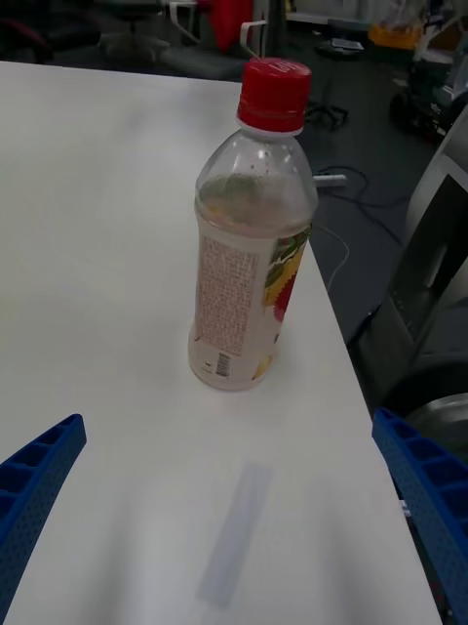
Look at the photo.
Edge to edge, how wide is the pale strip at (235, 532), in millimetres? Digits only.
Answer: 18
